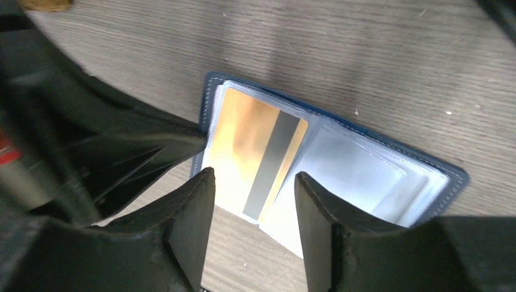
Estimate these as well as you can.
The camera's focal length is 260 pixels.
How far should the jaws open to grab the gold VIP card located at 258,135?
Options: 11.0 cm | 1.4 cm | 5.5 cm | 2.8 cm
5.5 cm
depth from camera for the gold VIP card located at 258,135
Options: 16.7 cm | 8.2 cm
16.7 cm
